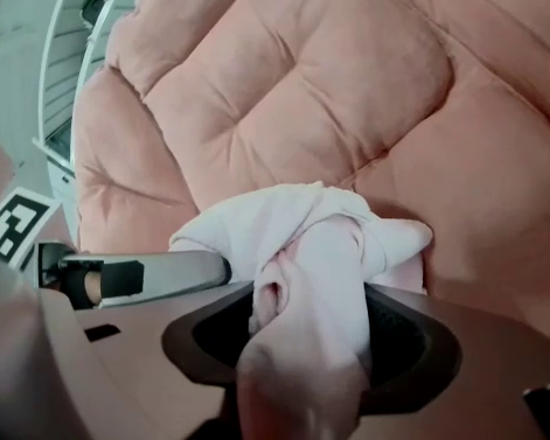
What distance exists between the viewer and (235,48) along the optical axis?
0.445 ft

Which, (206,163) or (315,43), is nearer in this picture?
(315,43)

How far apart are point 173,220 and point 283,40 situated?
0.245m

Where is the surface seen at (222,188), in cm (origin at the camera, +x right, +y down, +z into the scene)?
(-6.4, -3.7, 21.4)

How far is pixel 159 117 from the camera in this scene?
8.44 inches

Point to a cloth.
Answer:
(306, 293)

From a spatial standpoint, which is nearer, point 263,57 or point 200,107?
point 263,57

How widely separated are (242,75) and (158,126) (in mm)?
157

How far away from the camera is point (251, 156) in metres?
0.184

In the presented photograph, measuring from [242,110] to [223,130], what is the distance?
33 mm

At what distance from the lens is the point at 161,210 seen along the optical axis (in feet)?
0.746

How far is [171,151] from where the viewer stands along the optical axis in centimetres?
23.4

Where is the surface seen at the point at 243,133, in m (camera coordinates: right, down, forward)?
(-0.038, -0.095, 0.184)

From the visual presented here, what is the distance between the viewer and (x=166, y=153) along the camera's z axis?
234mm

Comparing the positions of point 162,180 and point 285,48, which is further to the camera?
point 162,180

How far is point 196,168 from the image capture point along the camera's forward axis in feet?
0.718

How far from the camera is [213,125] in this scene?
0.632 feet

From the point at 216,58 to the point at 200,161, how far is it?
0.403 feet
